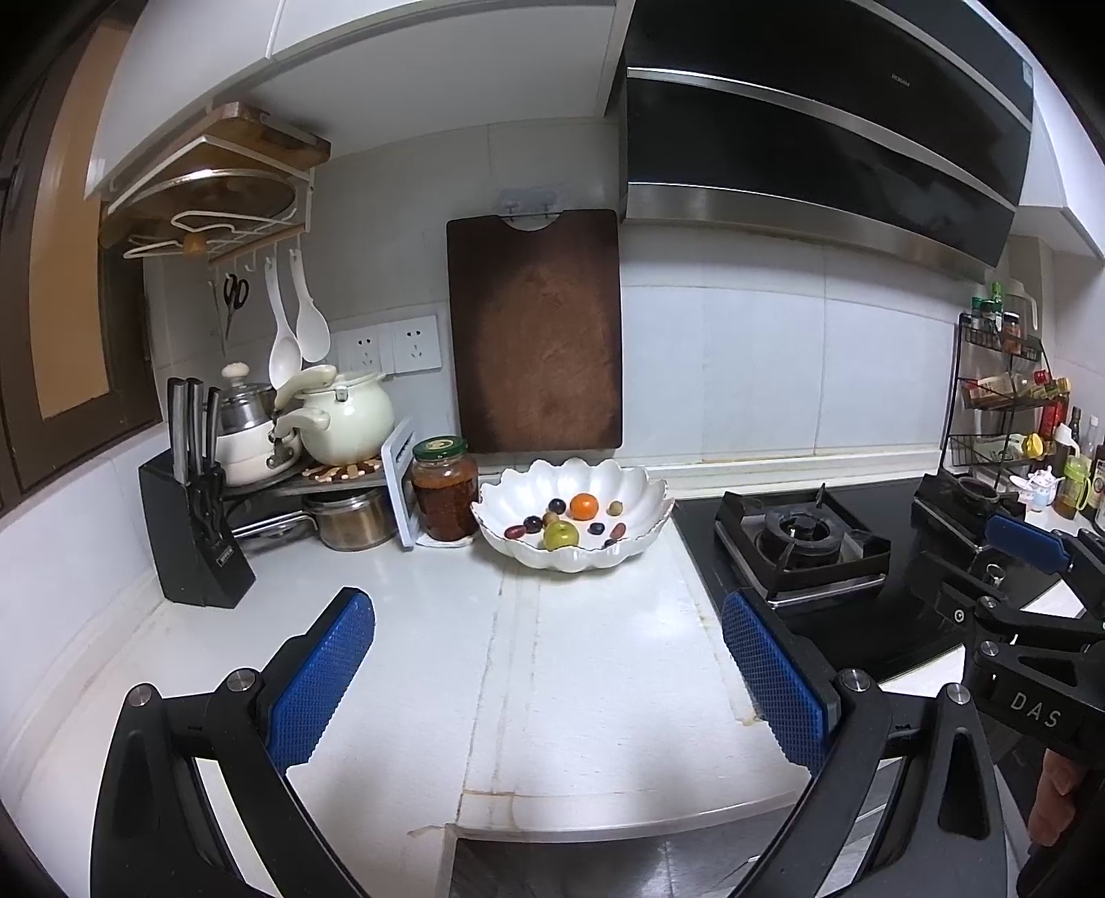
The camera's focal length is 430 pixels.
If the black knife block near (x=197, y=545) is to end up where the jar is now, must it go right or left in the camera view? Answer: right
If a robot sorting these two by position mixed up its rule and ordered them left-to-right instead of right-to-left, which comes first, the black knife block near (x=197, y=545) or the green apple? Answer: the black knife block
